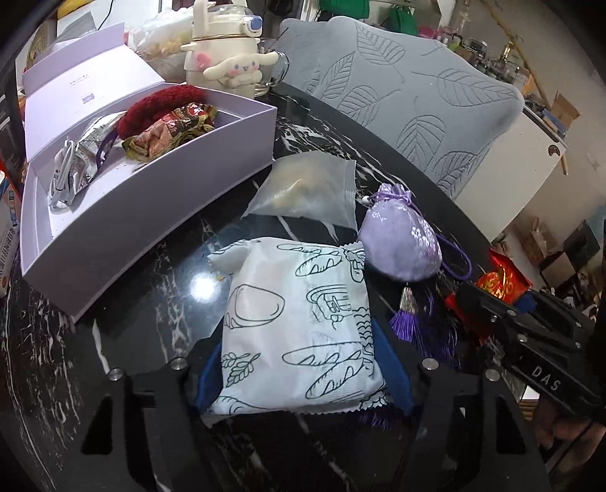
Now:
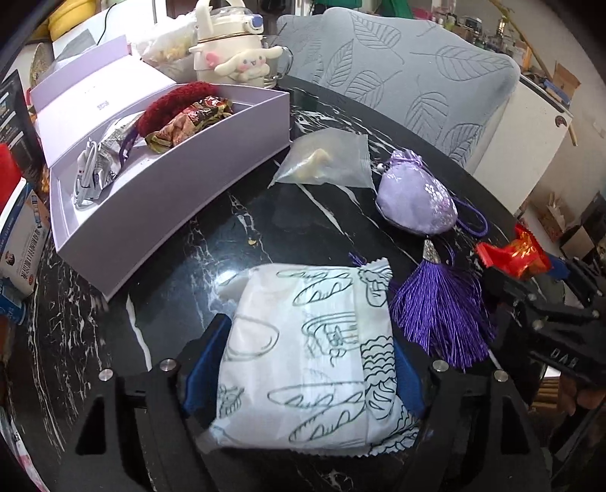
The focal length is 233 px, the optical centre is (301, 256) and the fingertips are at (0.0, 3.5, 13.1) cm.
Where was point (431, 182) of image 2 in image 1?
[418, 225]
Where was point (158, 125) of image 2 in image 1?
[137, 130]
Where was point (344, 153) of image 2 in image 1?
[328, 184]
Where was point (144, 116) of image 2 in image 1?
[124, 118]
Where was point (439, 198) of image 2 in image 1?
[425, 243]
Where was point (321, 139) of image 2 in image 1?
[305, 165]
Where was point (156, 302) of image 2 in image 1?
[122, 331]
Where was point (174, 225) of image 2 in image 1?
[144, 246]
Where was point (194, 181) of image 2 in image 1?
[169, 198]
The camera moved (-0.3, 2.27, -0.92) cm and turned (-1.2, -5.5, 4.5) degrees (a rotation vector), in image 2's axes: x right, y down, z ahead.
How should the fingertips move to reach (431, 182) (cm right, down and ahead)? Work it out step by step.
In image 1: (418, 225)
Lens distortion: too large to triangulate
Estimated depth ≈ 14.4 cm
Right of the camera ≈ 9.4 cm
Down from the camera ≈ -5.3 cm
From the fingertips = (right, down, depth) − fingertips = (9.4, -5.3, 14.4) − (0.0, 3.5, 13.1) = (9.4, -8.8, 1.3) cm
Would the fingertips close on that exact spot? no
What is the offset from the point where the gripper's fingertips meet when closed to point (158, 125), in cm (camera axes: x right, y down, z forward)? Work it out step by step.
In image 1: (137, 130)
Lens distortion: too large to triangulate
Estimated depth ≈ 18.7 cm
Right of the camera ≈ -15.6 cm
Down from the camera ≈ -14.1 cm
From the fingertips = (right, down, depth) − fingertips = (-15.6, -14.1, 18.7) − (0.0, 3.5, 13.1) = (-15.6, -17.6, 5.6) cm
Would the fingertips close on that exact spot? no
